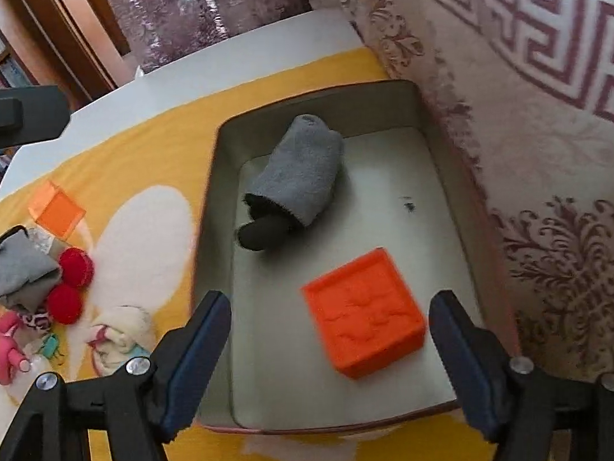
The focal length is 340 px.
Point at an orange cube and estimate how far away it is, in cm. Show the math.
Position in the image: (368, 317)
Endpoints: (321, 337), (409, 292)
Apparent size = sqrt((409 - 321)**2 + (337 - 292)**2) = 99 px
Physical size ~ 5.2 cm
Depth = focal length * physical size / apparent size = 340 * 5.2 / 99 = 17.9 cm
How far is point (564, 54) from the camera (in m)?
0.080
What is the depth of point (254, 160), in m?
0.326
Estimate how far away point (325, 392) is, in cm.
20.0
